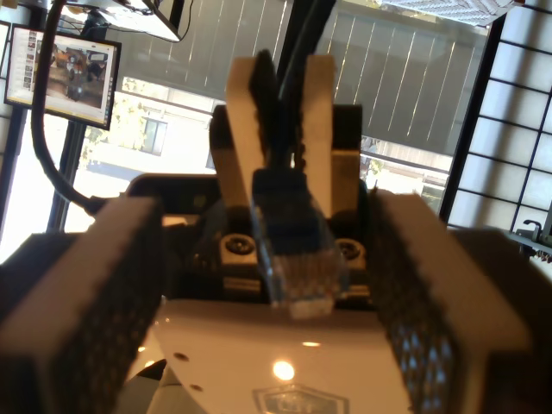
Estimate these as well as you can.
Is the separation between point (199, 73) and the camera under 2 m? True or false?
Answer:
false
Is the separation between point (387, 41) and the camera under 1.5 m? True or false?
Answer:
false
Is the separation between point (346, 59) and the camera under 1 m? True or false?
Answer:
false
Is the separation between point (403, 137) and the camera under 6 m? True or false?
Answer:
true
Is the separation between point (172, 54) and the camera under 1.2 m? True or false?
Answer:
false
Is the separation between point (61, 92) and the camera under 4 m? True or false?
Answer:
true
